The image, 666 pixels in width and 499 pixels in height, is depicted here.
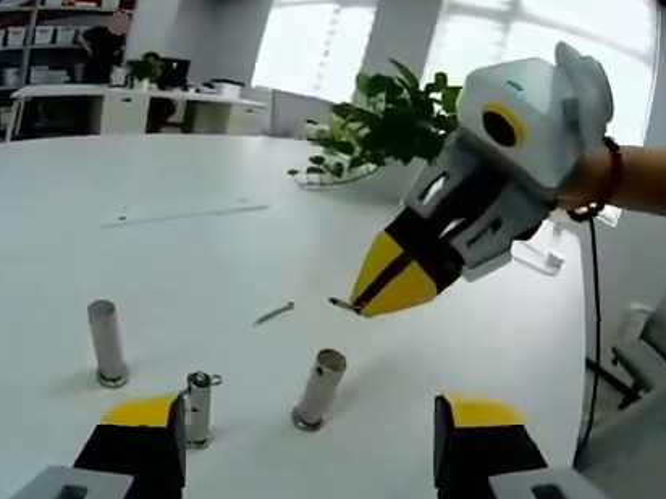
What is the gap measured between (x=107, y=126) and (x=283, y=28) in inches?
101.46

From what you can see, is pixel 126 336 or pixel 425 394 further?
pixel 425 394

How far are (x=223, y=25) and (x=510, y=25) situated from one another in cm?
431.6

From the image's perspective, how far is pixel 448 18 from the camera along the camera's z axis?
223.4cm

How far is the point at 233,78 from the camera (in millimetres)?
4303

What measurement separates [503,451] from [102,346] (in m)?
0.222

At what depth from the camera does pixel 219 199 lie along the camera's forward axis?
56.0 cm

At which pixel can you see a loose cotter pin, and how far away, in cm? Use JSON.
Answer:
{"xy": [275, 312], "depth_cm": 33.3}

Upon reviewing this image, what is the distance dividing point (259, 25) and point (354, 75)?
6.492 ft

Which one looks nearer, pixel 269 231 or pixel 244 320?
pixel 244 320

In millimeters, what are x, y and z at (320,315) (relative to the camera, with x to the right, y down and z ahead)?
(-12, 69, 351)

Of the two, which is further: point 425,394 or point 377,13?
point 377,13

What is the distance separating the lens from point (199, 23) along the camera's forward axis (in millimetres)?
4398

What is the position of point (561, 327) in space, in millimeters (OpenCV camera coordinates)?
(405, 134, 493)

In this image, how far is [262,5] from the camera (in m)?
3.763

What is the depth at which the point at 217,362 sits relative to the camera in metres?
0.251

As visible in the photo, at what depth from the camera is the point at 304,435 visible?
0.216 meters

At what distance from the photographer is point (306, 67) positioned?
11.266 feet
